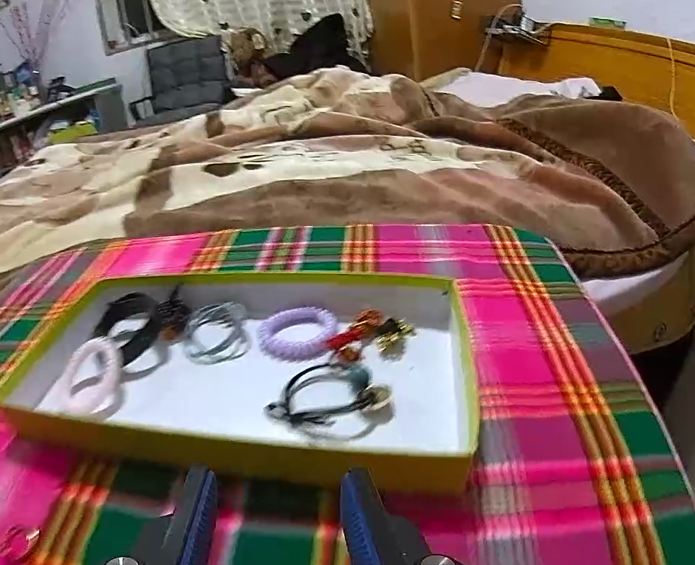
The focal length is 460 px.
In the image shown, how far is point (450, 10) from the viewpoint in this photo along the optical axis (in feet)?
5.742

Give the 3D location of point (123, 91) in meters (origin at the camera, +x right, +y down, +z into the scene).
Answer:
(-1.275, -1.219, 2.351)

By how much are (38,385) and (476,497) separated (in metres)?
0.289

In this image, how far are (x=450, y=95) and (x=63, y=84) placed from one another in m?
2.112

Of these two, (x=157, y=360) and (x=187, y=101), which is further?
(x=187, y=101)

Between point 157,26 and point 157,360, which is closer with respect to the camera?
point 157,360

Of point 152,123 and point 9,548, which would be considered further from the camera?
point 152,123

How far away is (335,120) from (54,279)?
2.820 feet

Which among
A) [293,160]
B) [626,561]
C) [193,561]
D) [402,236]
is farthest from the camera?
[293,160]

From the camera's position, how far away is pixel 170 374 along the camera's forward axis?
278mm

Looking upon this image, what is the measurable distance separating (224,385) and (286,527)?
0.355 ft

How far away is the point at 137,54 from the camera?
229.3 cm

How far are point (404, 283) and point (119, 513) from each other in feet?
0.754

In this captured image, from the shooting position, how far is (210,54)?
2262mm

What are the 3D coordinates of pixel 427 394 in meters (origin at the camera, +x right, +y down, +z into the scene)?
(0.048, 0.063, 0.258)

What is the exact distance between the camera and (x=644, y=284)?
0.599 metres

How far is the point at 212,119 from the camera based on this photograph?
127.3 centimetres

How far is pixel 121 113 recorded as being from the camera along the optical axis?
2.290 metres

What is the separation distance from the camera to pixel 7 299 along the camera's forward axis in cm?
39.2

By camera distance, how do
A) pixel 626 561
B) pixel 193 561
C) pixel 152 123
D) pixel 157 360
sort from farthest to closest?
pixel 152 123 → pixel 157 360 → pixel 626 561 → pixel 193 561

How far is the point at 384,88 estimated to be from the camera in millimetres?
1324

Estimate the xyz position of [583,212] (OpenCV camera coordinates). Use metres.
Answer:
(0.381, -0.127, 0.661)
